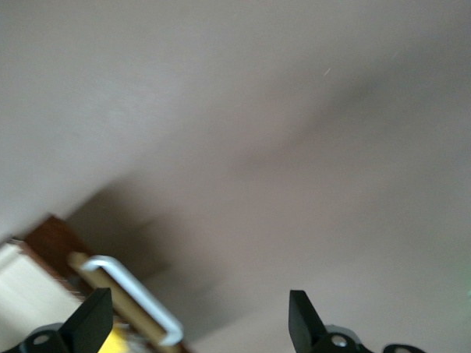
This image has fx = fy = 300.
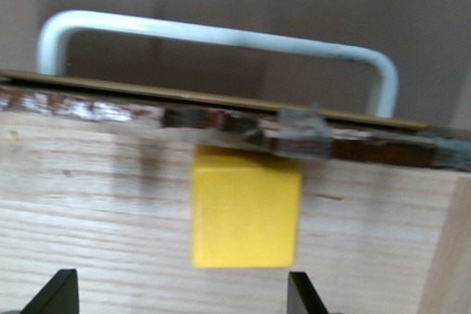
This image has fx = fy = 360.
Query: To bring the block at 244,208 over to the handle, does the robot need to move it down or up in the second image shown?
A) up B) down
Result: A) up
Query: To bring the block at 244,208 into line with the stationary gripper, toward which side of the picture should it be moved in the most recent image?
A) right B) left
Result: B) left
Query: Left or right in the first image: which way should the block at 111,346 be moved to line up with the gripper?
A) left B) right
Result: B) right
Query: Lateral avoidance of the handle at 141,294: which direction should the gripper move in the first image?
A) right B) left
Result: A) right
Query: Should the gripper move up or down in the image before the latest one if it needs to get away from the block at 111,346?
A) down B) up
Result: B) up
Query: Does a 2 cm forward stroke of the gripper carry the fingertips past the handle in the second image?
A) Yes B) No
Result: A) Yes
